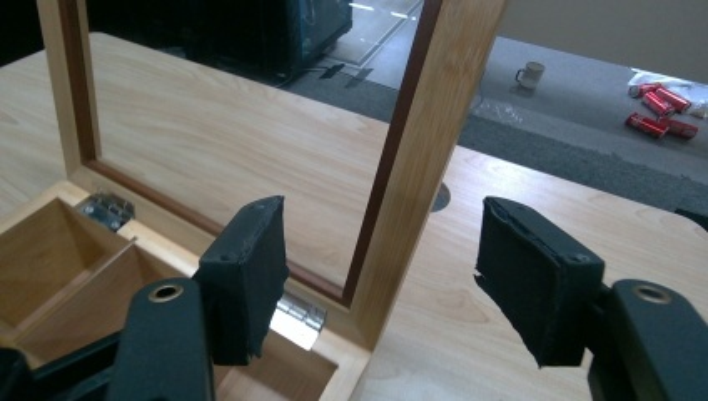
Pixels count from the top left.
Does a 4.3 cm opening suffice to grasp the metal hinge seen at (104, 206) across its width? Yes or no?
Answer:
yes
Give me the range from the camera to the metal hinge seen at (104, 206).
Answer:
22.6 cm
